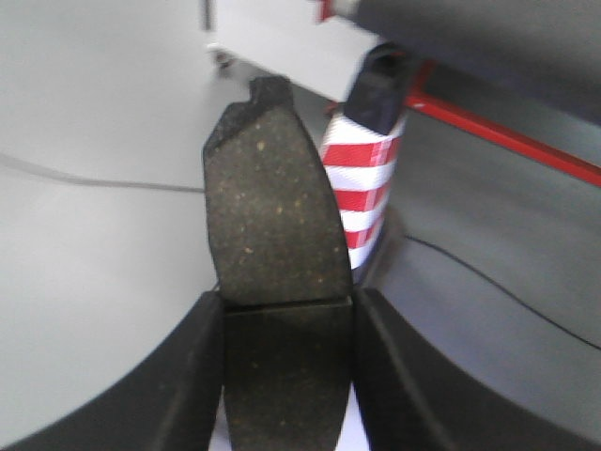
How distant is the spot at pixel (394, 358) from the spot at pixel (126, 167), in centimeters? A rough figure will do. Close to 140 centimeters.
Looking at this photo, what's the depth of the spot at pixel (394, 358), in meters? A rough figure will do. That's 0.09 meters.
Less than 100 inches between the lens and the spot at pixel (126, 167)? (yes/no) yes
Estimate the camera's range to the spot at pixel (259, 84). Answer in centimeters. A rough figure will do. That's 15 centimeters.
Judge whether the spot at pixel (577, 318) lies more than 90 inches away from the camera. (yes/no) no
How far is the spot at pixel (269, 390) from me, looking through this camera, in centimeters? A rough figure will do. It's about 13 centimeters away.
